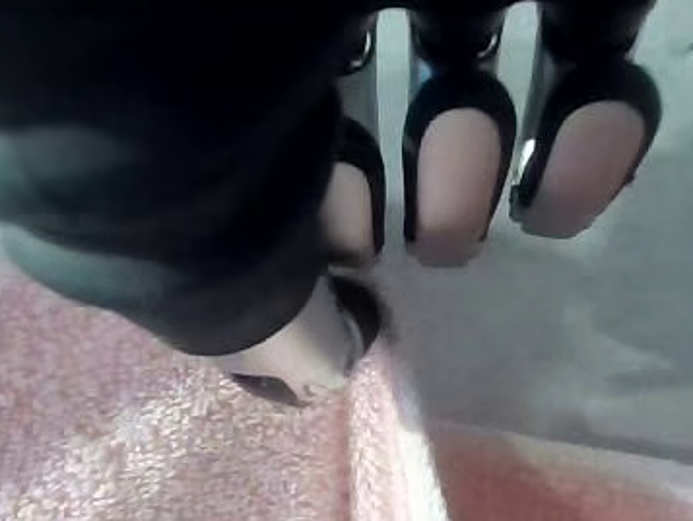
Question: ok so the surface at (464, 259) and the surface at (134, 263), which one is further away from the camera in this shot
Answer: surface at (464, 259)

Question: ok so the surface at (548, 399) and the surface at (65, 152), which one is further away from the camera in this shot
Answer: surface at (548, 399)

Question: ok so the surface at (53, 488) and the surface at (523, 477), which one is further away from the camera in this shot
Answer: surface at (523, 477)

